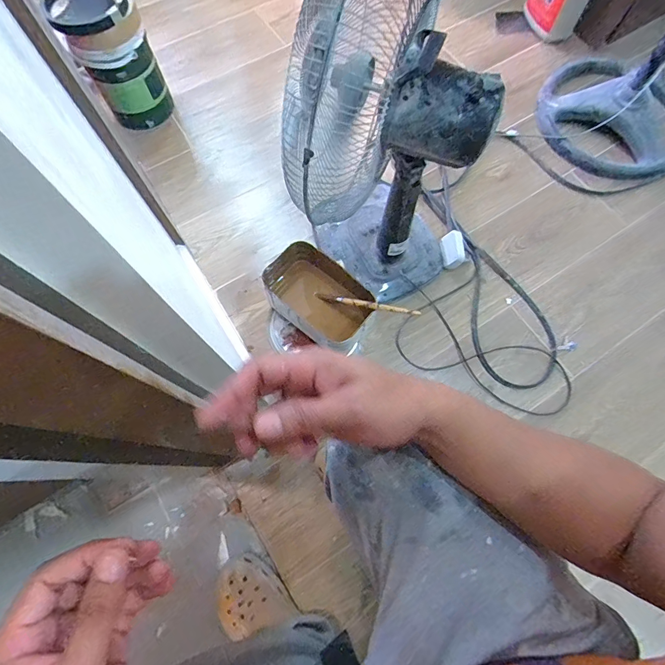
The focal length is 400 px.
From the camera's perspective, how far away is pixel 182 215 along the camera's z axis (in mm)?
1034

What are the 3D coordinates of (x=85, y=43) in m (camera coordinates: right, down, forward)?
(-0.590, -0.691, 0.952)

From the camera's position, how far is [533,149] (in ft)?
3.599

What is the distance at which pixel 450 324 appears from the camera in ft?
2.977

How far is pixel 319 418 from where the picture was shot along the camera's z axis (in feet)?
0.845

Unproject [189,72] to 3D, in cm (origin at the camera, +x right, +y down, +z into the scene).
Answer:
(-43.9, -79.8, 121.8)

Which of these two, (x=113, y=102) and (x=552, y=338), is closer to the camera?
(x=552, y=338)

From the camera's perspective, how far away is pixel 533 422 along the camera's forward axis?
2.795 ft

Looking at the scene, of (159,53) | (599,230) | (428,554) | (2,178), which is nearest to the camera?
(2,178)

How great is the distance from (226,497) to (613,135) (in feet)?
4.549

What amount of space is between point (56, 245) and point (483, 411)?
11.91 inches

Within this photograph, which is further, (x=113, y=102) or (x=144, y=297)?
(x=113, y=102)

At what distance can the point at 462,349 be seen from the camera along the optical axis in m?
0.886

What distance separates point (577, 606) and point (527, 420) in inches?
20.25

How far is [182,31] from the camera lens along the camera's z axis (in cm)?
129.5

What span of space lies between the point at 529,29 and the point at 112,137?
142.8 centimetres

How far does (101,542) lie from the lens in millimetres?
241

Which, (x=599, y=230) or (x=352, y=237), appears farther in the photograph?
(x=599, y=230)

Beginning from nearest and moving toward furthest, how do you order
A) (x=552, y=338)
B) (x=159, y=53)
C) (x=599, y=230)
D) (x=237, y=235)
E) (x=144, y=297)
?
1. (x=144, y=297)
2. (x=552, y=338)
3. (x=237, y=235)
4. (x=599, y=230)
5. (x=159, y=53)

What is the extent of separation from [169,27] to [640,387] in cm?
174.0

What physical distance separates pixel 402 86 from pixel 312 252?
269mm

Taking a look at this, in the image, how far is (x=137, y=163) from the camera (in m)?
1.073

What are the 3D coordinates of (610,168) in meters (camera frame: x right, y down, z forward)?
(0.781, -0.461, 1.105)
